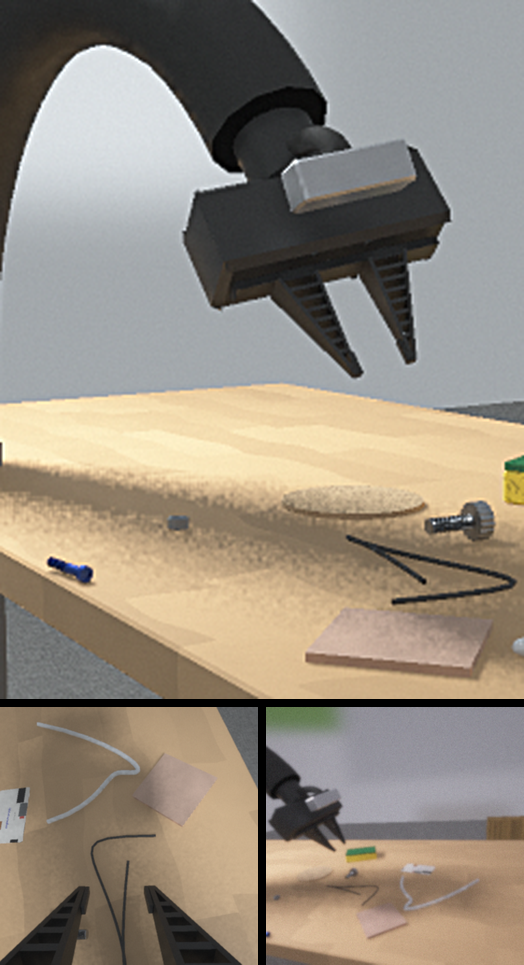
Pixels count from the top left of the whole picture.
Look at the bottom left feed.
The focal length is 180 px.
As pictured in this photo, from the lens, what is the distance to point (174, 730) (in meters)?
0.25

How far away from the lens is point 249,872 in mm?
188

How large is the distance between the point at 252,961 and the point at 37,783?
0.33 metres

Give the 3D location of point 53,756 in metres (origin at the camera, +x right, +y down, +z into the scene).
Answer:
(-0.118, -0.124, 0.265)

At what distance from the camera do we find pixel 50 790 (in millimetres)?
249

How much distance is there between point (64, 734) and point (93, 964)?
1.048 feet

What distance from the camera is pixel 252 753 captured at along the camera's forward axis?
964mm

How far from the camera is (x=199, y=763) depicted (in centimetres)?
22.9

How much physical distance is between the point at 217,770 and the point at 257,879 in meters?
0.13

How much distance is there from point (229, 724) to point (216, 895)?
46.69 inches

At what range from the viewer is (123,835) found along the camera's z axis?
0.710 ft

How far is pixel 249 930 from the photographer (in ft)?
0.57

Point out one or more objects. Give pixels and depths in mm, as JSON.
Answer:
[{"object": "tile", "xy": [174, 789], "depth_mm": 219}, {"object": "card", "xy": [10, 816], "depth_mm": 245}]

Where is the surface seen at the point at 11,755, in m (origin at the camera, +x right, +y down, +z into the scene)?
(-0.197, -0.134, 0.278)

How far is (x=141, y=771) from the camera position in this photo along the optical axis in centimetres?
23.7
